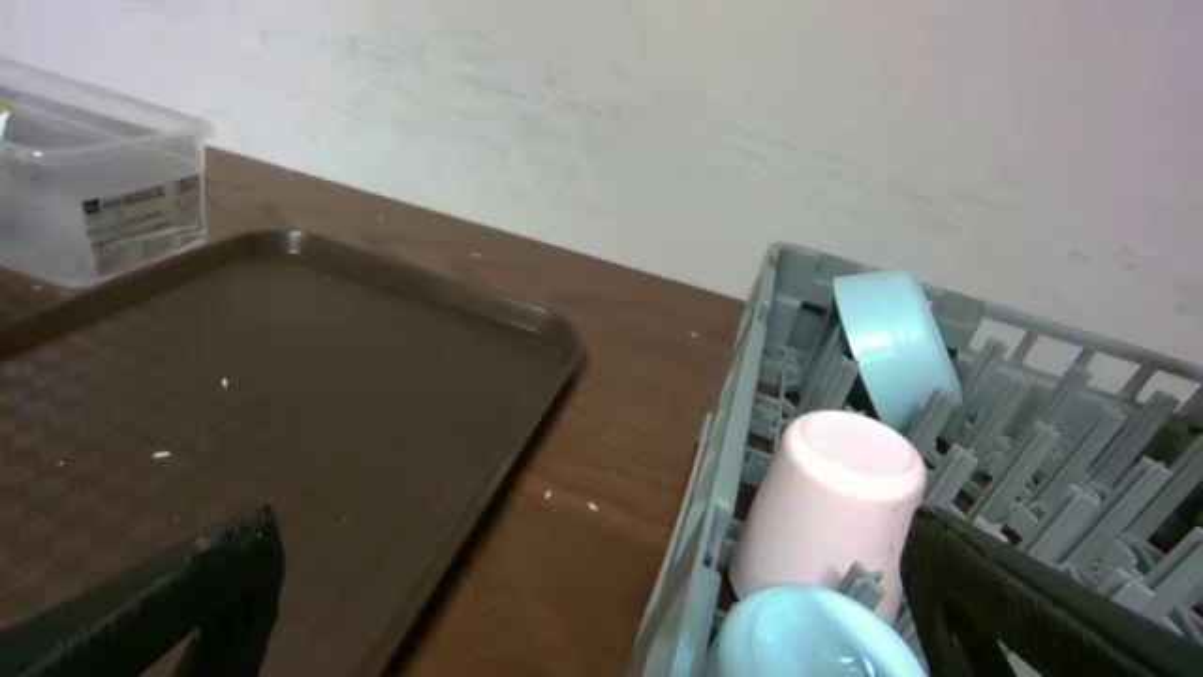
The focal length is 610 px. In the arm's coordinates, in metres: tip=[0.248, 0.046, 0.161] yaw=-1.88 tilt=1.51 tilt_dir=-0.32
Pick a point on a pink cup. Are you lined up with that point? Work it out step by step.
Pink cup: at (841, 488)
Going straight down, the gripper lands: below the image
Offset right in the image ~ 0.106 m
Offset up in the image ~ 0.111 m
Image right, in the arm's axes = (cos(yaw), sin(yaw)) = (cos(-1.88), sin(-1.88)) = (-0.304, -0.953)
Image up, in the arm's axes = (-sin(yaw), cos(yaw)) = (0.953, -0.304)
Move = offset right * image right + offset up * image up = 0.106 * (-0.304, -0.953) + 0.111 * (0.953, -0.304) = (0.074, -0.135) m
Goal = tip + move = (0.248, 0.046) + (0.074, -0.135) = (0.322, -0.089) m
Length of the move = sqrt(0.074**2 + (-0.135)**2) = 0.154 m
Lined up (within 0.02 m)? 0.154 >= 0.02, so no
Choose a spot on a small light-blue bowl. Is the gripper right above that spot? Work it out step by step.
Small light-blue bowl: at (891, 330)
Going straight down, the gripper lands: below the image
Offset right in the image ~ 0.193 m
Offset up in the image ~ 0.262 m
Image right, in the arm's axes = (cos(yaw), sin(yaw)) = (cos(-1.88), sin(-1.88)) = (-0.304, -0.953)
Image up, in the arm's axes = (-sin(yaw), cos(yaw)) = (0.953, -0.304)
Move = offset right * image right + offset up * image up = 0.193 * (-0.304, -0.953) + 0.262 * (0.953, -0.304) = (0.191, -0.264) m
Goal = tip + move = (0.248, 0.046) + (0.191, -0.264) = (0.439, -0.218) m
Length of the move = sqrt(0.191**2 + (-0.264)**2) = 0.326 m
Lined up (within 0.02 m)? 0.326 >= 0.02, so no
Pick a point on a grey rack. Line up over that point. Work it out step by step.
Grey rack: at (1029, 452)
Going straight down, the gripper lands: below the image
Offset right in the image ~ 0.251 m
Offset up in the image ~ 0.190 m
Image right, in the arm's axes = (cos(yaw), sin(yaw)) = (cos(-1.88), sin(-1.88)) = (-0.304, -0.953)
Image up, in the arm's axes = (-sin(yaw), cos(yaw)) = (0.953, -0.304)
Move = offset right * image right + offset up * image up = 0.251 * (-0.304, -0.953) + 0.190 * (0.953, -0.304) = (0.105, -0.297) m
Goal = tip + move = (0.248, 0.046) + (0.105, -0.297) = (0.353, -0.251) m
Length of the move = sqrt(0.105**2 + (-0.297)**2) = 0.315 m
Lined up already (within 0.02 m)? 0.315 >= 0.02, so no
